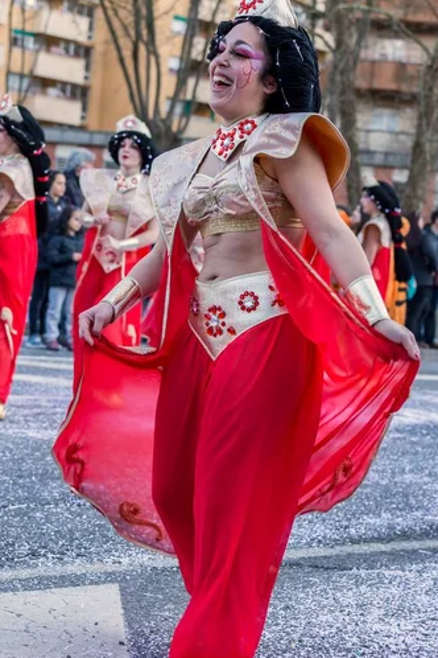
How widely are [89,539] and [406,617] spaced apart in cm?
141

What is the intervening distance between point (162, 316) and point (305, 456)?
1.96 ft

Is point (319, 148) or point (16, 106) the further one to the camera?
point (16, 106)

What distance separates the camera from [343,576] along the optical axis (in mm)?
4735

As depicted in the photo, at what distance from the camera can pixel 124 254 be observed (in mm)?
9043

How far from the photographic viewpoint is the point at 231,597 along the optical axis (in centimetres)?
325

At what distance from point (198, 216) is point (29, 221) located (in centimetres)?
501

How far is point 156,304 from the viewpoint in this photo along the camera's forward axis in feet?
12.5

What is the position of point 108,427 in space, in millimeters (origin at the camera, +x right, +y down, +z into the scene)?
(-321, 287, 3899)

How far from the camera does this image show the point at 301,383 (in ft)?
11.3

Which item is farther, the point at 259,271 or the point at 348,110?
the point at 348,110

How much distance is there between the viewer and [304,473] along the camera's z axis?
3.48 metres

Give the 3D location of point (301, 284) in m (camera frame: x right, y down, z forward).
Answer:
(0.21, -0.11, 3.43)

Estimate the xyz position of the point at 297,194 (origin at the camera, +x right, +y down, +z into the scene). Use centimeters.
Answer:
(20, -35, 347)

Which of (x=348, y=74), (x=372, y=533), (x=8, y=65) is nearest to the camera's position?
(x=372, y=533)

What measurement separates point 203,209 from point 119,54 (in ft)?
68.5

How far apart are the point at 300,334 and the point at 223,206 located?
0.41m

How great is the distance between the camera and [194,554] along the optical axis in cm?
354

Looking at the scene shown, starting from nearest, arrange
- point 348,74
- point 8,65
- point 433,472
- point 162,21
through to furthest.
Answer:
1. point 433,472
2. point 348,74
3. point 8,65
4. point 162,21

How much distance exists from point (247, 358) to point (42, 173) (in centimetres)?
514

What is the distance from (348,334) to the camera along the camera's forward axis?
11.3 ft

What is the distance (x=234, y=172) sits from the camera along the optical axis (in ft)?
11.7

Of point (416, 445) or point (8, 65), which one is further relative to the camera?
point (8, 65)
